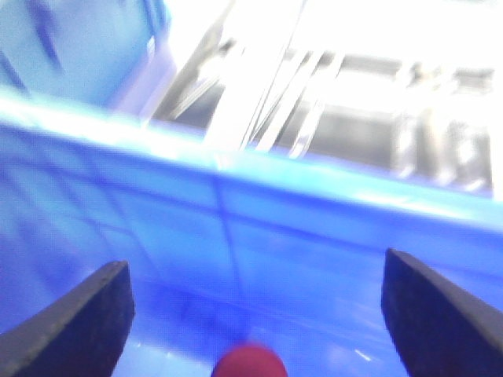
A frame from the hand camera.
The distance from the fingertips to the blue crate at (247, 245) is 9.5 cm.
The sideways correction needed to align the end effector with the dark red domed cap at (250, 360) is 0.3 cm to the left.
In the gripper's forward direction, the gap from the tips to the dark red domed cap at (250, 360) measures 5.4 cm.
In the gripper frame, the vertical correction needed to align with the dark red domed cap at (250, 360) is 8.4 cm down.
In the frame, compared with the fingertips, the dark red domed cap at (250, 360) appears lower.
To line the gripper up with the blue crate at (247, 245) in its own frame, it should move 0.5 cm to the left and 3.7 cm down.
